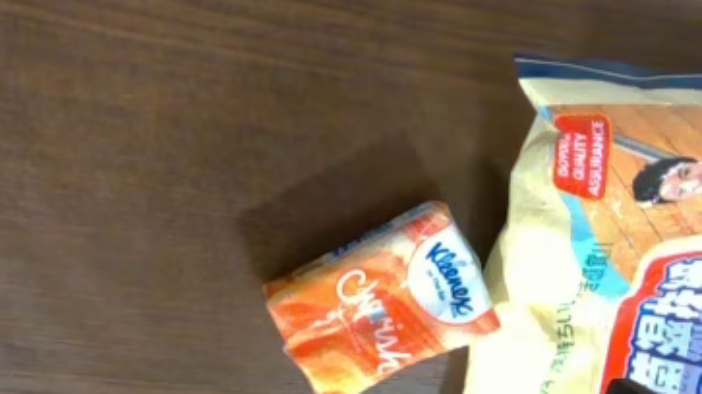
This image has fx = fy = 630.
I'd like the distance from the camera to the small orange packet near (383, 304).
~8.9 inches
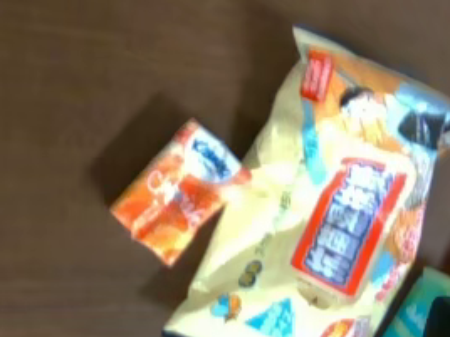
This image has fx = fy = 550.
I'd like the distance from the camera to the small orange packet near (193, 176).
~12.7 inches
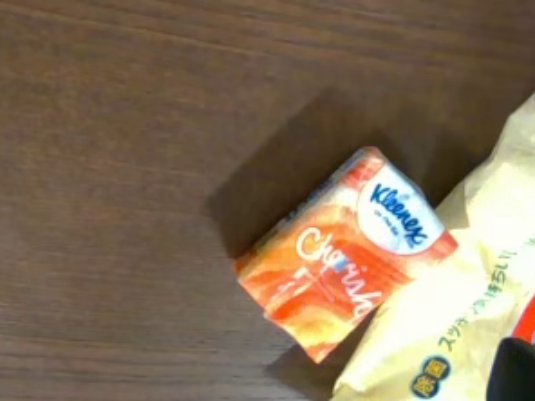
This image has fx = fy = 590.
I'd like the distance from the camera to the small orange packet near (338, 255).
~8.9 inches
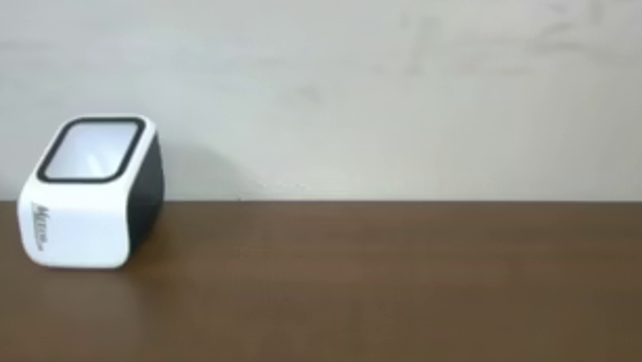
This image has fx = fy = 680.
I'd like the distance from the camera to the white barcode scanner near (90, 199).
~20.0 inches
